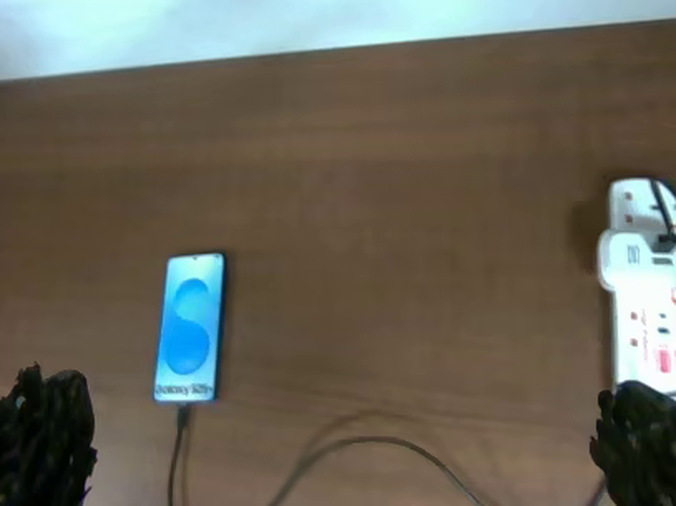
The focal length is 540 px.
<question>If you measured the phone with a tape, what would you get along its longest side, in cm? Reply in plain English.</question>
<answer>Tip to tip, the phone measures about 15.7 cm.</answer>
